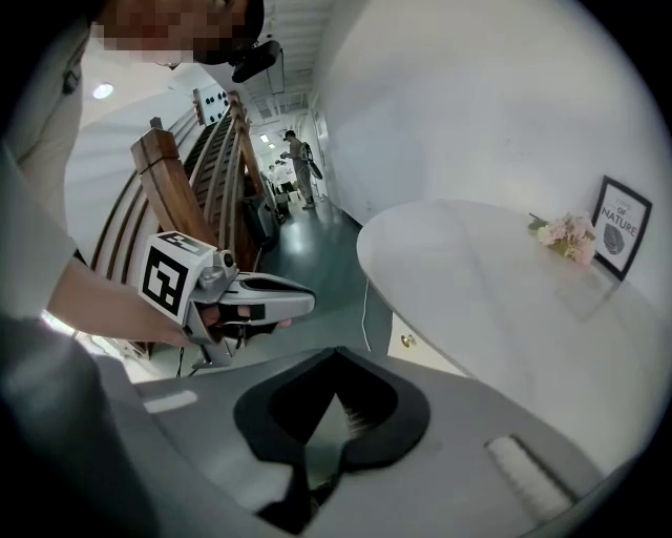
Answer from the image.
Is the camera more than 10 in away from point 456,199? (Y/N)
Y.
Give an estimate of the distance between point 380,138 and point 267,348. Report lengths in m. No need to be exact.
1.76 m.
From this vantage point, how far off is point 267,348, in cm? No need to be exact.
102 cm.
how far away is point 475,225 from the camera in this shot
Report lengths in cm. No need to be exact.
29 cm.
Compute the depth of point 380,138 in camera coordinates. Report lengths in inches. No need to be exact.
38 in.
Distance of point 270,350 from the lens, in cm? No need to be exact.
101 cm.
